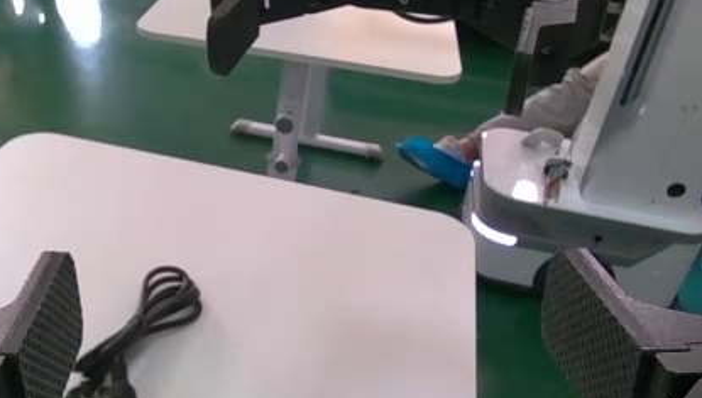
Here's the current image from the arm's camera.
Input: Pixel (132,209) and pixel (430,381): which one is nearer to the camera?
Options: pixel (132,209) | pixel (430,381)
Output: pixel (430,381)
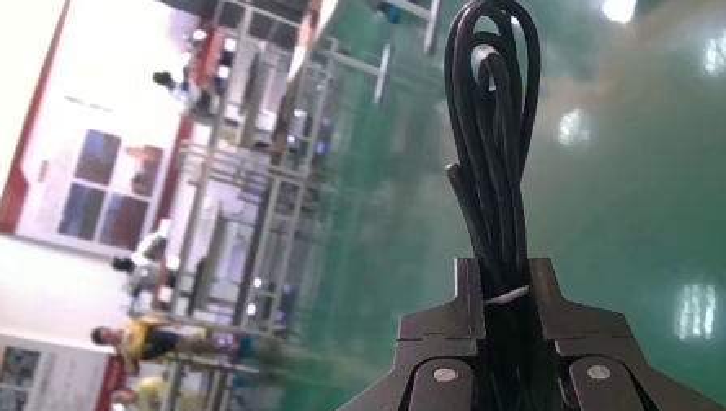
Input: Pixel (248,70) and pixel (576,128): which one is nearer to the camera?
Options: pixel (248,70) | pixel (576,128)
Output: pixel (576,128)
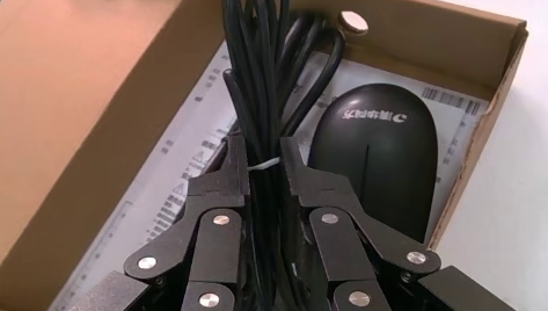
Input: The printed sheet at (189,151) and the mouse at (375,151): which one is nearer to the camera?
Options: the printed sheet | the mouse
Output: the mouse
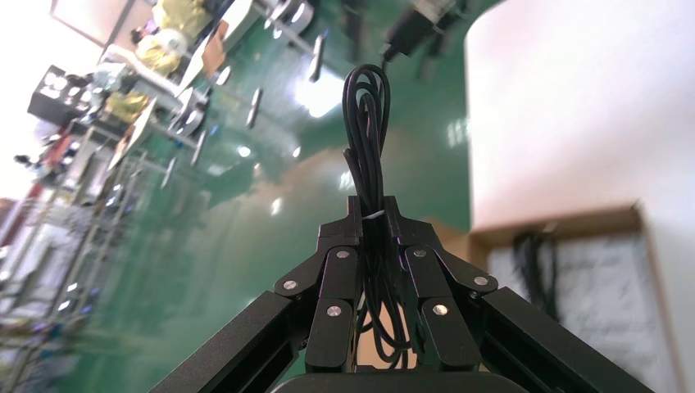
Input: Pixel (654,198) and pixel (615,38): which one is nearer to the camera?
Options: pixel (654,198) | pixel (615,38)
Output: pixel (654,198)
